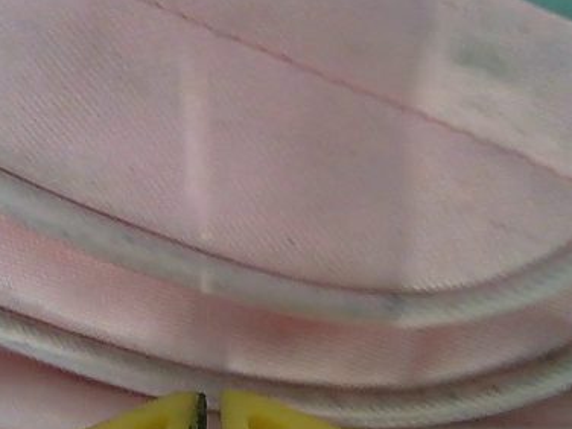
lens-to-pink fabric at x=177, y=99 distance	7.9 cm
camera-to-surface at x=391, y=315 distance	9.1 cm
range the pink fabric at x=177, y=99 to the surface at x=327, y=44	2.1 cm
depth at the surface at x=483, y=117	8.3 cm
depth of the surface at x=110, y=355	9.3 cm
